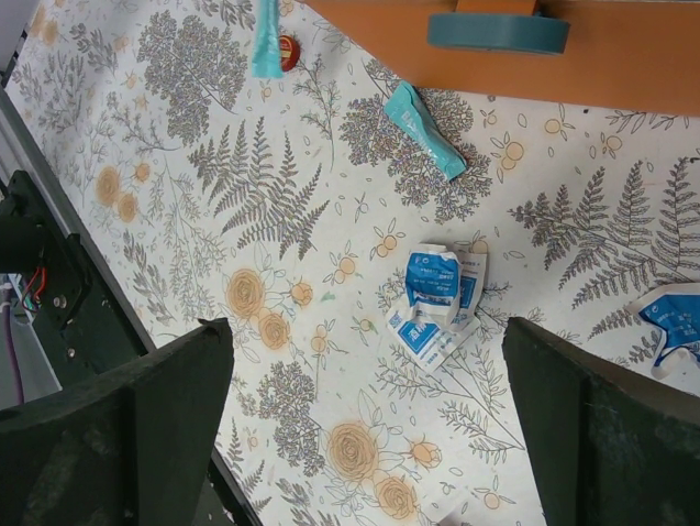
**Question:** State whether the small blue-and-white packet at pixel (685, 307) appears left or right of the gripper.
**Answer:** right

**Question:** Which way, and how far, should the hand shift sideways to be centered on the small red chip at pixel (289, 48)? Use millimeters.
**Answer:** left 60 mm

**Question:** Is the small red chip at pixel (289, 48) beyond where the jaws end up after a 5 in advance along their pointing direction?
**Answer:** yep

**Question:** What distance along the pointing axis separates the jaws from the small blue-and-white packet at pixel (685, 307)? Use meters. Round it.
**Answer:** 0.05 m

